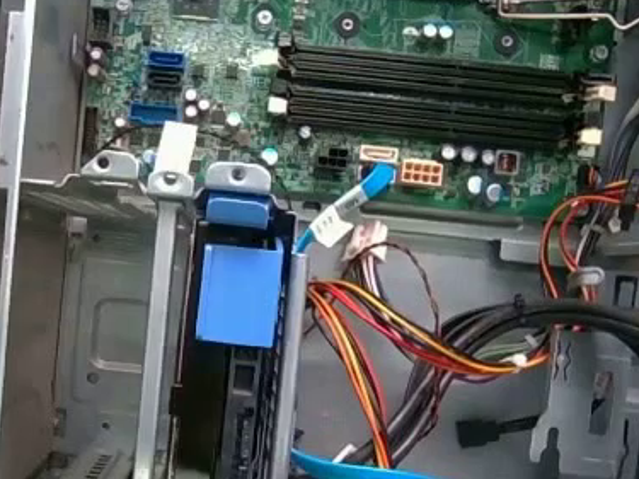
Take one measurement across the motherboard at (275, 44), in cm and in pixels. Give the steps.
True span ~ 24.4 cm
Endpoints: (87, 41), (610, 51)
Span in pixels = sqrt((610 - 87)**2 + (51 - 41)**2) = 523 px
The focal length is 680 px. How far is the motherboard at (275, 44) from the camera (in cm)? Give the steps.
Depth = focal length * true span / span in pixels = 680 * 24.4 / 523 = 31.7 cm
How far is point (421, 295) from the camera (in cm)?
33.2
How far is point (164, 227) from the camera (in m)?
0.184
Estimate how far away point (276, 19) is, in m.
0.315
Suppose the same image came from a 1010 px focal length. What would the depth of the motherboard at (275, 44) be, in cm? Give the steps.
Depth = focal length * true span / span in pixels = 1010 * 24.4 / 523 = 47.1 cm
